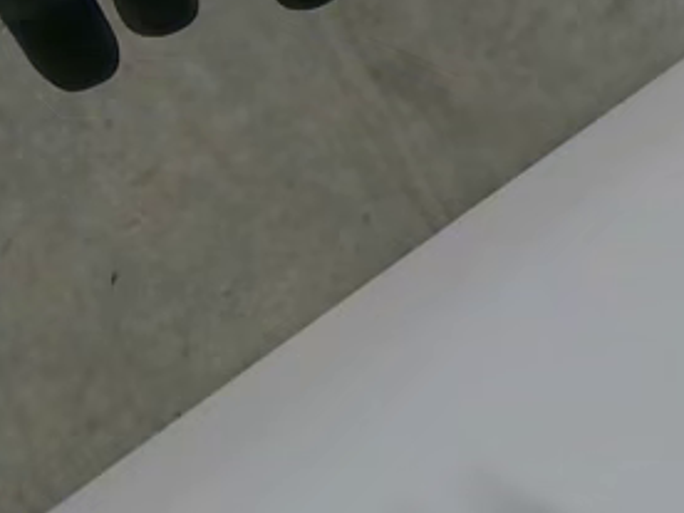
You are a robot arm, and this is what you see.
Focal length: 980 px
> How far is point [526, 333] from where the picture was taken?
I'd say 16.9 in.
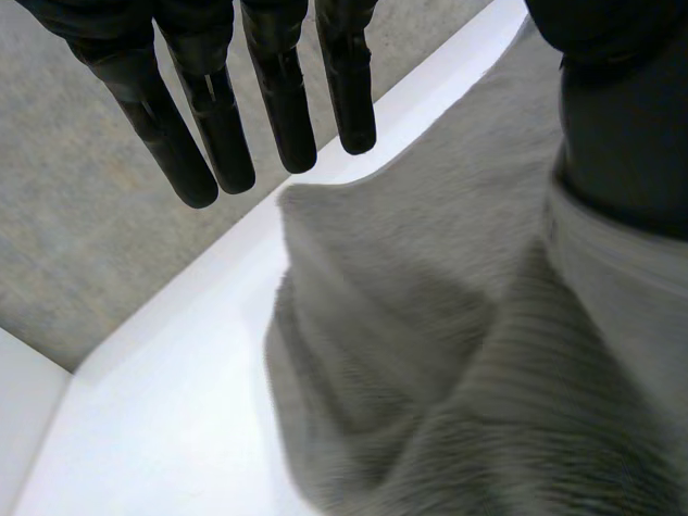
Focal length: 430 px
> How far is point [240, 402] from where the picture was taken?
I'd say 10.7 in.
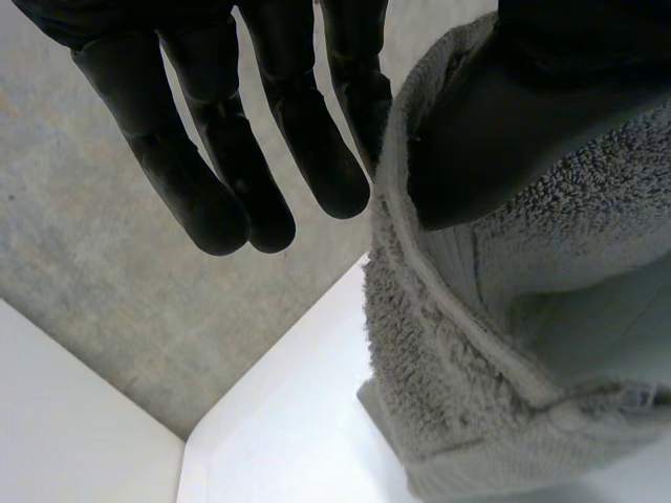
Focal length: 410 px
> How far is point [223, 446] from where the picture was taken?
I'd say 22.7 in.
